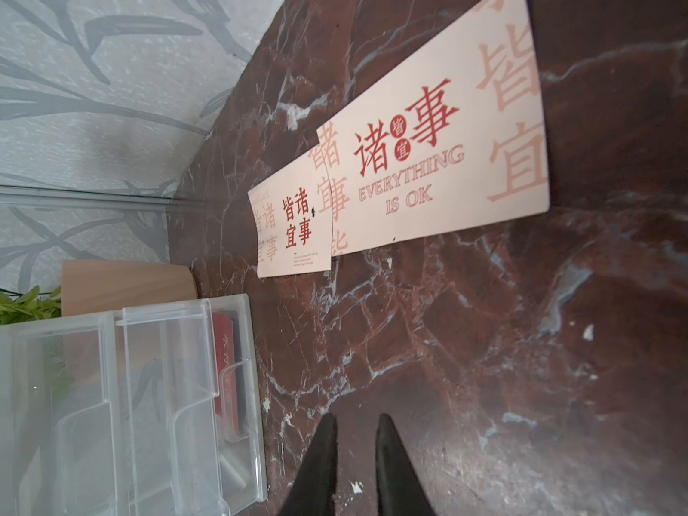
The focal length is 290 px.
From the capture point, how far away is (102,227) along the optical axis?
29.59 inches

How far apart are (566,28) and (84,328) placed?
1.322 ft

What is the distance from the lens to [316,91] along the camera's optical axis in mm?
238

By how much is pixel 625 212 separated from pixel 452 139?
0.078 m

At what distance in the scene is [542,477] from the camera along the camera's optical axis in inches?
4.81

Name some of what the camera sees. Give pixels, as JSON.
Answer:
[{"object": "red postcard", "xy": [227, 357]}, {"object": "drawer", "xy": [169, 357]}]

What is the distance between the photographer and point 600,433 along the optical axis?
0.350 ft

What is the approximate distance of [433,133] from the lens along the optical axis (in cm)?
15.7

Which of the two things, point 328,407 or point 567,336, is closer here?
point 567,336

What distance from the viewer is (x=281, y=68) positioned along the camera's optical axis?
282 millimetres

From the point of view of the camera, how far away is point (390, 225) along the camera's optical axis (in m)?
0.179

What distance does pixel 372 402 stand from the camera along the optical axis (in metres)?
0.204

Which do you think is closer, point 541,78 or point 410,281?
point 541,78

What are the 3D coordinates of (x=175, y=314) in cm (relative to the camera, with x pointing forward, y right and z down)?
(25.1, -14.2, 4.5)

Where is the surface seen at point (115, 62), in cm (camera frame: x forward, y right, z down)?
(37.2, -28.4, -22.7)

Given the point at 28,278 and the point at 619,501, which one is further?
the point at 28,278

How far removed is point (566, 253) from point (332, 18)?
0.718 ft

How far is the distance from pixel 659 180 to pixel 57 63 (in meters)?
0.565
